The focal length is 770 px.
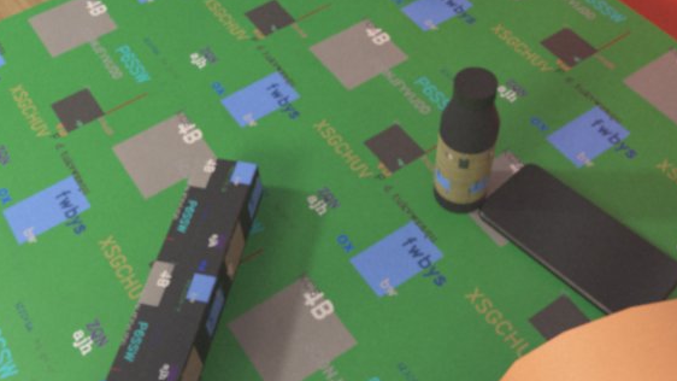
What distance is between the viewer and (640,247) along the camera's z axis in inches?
22.65

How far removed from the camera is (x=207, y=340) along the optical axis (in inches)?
21.34

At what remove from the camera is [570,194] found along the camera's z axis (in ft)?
1.986

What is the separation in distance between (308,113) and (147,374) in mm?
274

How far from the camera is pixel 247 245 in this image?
600 millimetres

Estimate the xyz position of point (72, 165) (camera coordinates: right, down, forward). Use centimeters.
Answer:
(-22.6, -2.1, 65.2)

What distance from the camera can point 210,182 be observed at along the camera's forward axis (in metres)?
0.586

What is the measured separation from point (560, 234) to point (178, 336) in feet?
0.955

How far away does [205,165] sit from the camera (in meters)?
0.595

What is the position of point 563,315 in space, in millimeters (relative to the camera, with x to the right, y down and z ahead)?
(162, 90, 555)

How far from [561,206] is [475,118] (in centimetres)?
12.6

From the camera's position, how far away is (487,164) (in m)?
0.564

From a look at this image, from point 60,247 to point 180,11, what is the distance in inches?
10.98

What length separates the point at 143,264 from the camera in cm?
59.4

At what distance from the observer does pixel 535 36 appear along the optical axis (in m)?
0.721

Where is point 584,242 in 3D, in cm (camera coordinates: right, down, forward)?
(18.6, 3.9, 58.0)
